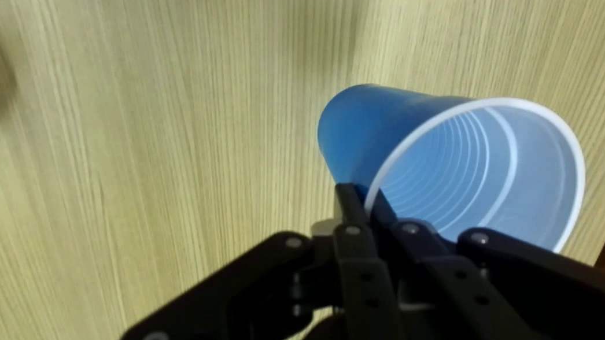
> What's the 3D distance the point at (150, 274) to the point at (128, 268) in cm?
2.4
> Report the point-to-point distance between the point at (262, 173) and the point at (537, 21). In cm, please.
25.0
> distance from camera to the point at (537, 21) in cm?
32.9
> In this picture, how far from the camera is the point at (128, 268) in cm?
44.0
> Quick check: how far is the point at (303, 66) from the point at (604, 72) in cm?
23.9
